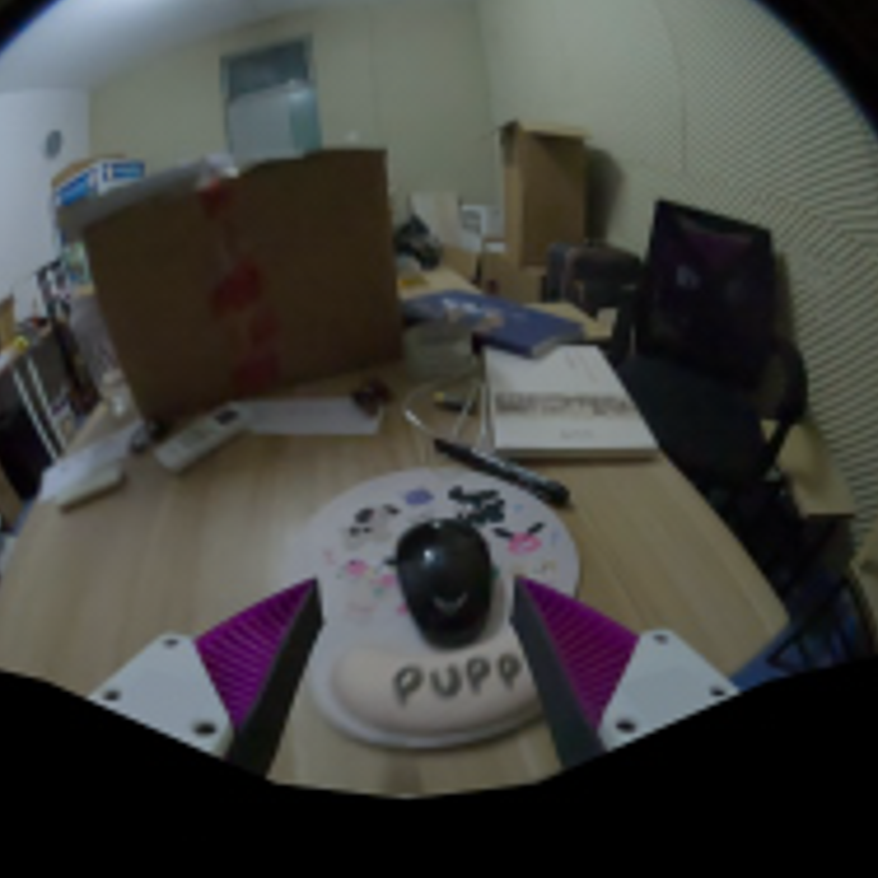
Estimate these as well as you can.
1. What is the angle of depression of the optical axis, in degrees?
37°.
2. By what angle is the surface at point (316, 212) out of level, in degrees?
89°.
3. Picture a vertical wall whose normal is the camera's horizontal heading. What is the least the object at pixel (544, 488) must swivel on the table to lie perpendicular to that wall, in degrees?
50°.
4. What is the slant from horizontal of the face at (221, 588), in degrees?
0°.
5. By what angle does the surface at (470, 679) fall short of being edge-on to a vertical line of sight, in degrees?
88°.
